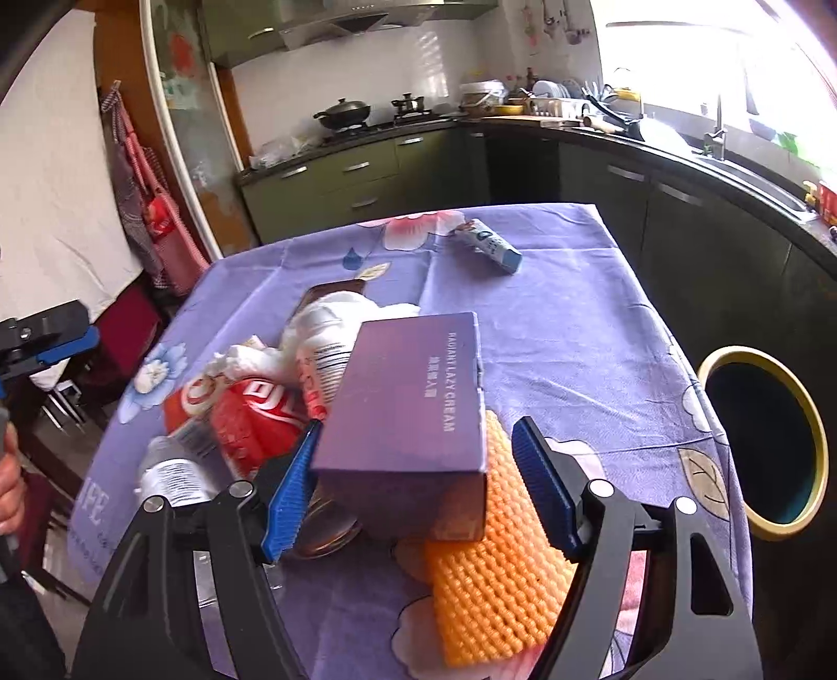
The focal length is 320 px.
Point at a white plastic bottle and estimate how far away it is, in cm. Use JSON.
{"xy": [327, 343], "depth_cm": 18.3}
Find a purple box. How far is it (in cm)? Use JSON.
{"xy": [399, 454], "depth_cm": 9.1}
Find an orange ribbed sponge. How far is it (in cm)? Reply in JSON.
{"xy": [501, 589], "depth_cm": 10.7}
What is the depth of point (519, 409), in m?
0.205
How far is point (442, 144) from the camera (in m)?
1.552
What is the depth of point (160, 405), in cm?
27.3
